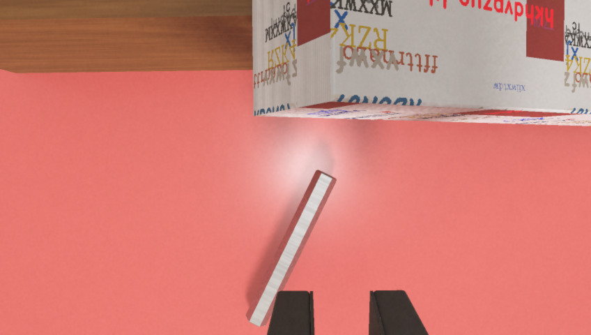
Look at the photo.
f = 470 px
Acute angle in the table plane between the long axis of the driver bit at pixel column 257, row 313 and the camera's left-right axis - 64°
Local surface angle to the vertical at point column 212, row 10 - 90°
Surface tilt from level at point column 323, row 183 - 0°
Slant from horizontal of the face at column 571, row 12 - 29°
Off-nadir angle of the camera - 3°
